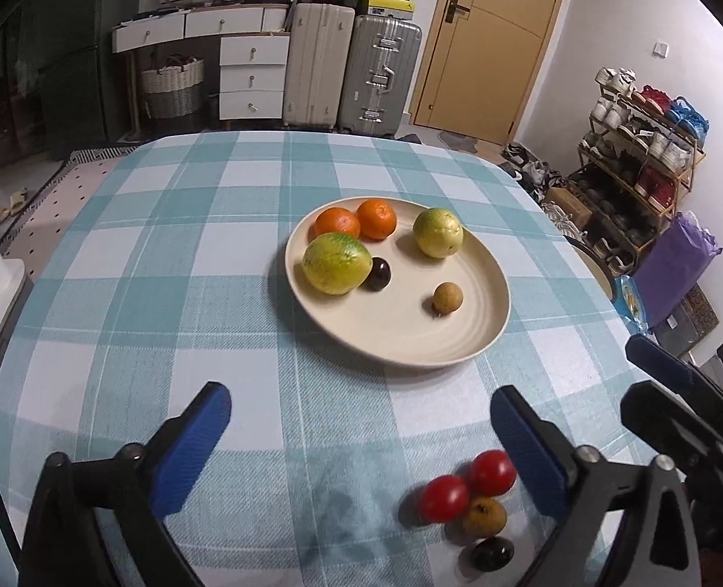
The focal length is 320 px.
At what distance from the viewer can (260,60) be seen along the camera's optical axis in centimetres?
126.2

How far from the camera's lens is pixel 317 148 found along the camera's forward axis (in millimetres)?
471

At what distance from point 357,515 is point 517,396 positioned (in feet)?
0.45

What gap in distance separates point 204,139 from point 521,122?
2682 mm

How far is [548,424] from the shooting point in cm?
7.6

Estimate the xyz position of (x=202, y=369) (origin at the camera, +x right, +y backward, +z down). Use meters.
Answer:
(-0.117, -0.205, 0.056)

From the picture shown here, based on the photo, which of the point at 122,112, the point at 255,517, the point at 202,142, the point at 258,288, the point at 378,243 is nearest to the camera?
the point at 255,517

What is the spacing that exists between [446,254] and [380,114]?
1.59m

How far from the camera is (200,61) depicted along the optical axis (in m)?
1.25

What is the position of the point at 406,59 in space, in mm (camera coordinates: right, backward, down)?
(237, -1328, -1250)

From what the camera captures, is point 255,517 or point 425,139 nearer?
point 255,517

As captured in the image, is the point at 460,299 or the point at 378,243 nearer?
the point at 460,299

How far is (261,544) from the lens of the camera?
13.7cm

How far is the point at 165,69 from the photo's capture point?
1.13 m

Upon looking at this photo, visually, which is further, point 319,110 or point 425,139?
point 425,139

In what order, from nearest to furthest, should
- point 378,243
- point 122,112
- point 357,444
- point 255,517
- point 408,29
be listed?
point 255,517
point 357,444
point 378,243
point 408,29
point 122,112

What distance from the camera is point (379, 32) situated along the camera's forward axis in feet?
3.92

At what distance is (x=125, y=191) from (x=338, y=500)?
44.2cm

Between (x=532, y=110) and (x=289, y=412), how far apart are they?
9.577 ft

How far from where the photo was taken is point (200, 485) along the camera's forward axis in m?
0.15

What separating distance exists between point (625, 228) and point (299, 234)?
70.05 inches

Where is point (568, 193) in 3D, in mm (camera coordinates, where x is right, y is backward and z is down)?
(1175, -1445, -572)

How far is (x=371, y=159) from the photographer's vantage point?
47.4 cm
